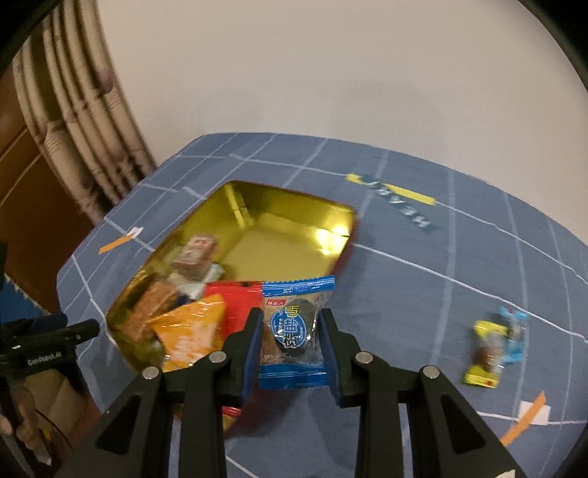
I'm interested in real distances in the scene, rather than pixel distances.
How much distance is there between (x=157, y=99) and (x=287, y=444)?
93.2 cm

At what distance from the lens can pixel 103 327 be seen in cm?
21.6

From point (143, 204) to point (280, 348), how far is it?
437 millimetres

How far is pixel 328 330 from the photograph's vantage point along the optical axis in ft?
0.30

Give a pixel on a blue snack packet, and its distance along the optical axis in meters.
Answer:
(294, 331), 0.102 meters

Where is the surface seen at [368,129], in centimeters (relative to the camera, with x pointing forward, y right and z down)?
(35.9, 14.6, -23.2)

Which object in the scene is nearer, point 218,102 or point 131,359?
point 131,359

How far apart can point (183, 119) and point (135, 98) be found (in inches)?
13.84

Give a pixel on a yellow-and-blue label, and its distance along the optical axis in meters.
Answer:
(418, 195), 0.278 meters

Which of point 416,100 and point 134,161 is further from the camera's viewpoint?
point 134,161

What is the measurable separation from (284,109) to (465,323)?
1.598 feet

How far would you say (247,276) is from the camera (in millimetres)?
239

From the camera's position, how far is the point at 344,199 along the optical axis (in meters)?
0.29

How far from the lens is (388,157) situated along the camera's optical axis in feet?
1.14

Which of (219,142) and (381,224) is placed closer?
(381,224)

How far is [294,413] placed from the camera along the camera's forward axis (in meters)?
0.15

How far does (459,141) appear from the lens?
268mm

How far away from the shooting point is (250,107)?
0.45m

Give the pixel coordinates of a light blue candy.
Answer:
(515, 331)

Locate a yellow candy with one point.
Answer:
(484, 353)

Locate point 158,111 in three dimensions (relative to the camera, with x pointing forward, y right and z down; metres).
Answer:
(0.603, -0.483, -0.521)
